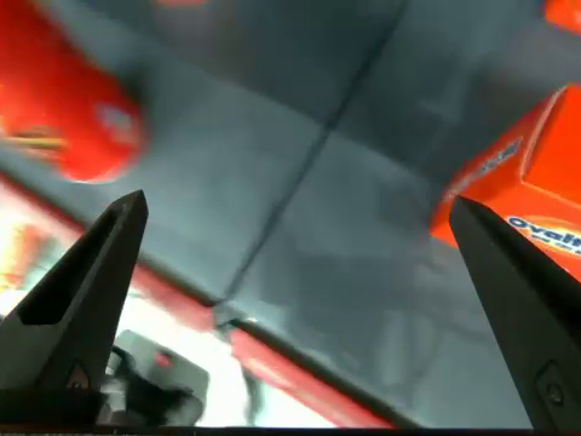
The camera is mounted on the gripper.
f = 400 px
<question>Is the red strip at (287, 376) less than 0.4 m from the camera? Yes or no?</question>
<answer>Yes</answer>
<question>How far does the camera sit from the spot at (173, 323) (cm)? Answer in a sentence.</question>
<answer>The spot at (173, 323) lies at roughly 23.9 cm from the camera.</answer>
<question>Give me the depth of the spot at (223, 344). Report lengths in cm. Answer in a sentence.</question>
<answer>The range from the camera to the spot at (223, 344) is 23.3 cm.</answer>
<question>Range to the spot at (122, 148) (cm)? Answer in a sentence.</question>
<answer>Looking through the camera, the spot at (122, 148) is about 23.5 cm away.</answer>
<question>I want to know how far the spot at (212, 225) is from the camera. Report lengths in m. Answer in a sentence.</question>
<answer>The spot at (212, 225) sits 0.236 m from the camera.</answer>
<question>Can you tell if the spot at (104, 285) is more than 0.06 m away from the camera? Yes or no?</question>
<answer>Yes</answer>
